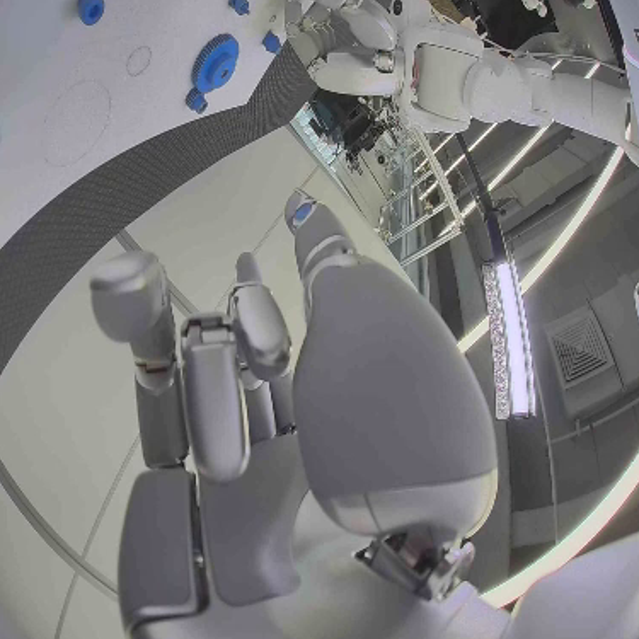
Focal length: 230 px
the surface at x=143, y=111 or the surface at x=155, y=118 farther away ... The surface at x=155, y=118
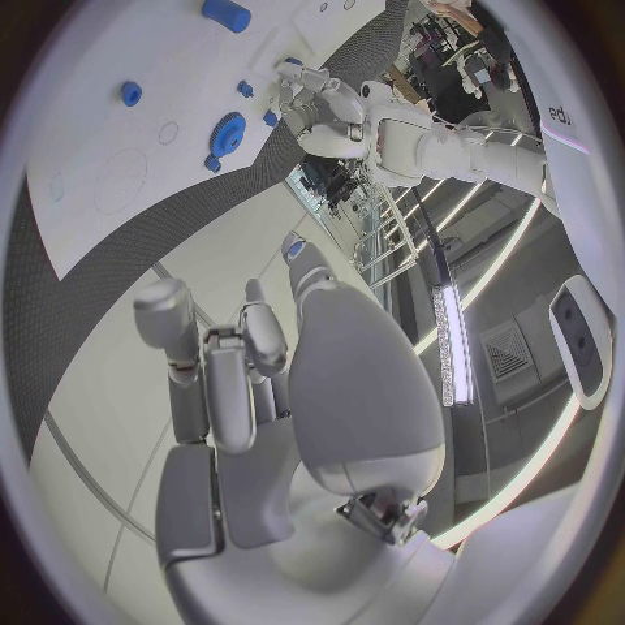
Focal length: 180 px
the surface at x=194, y=199 or the surface at x=443, y=344 farther away ... The surface at x=443, y=344
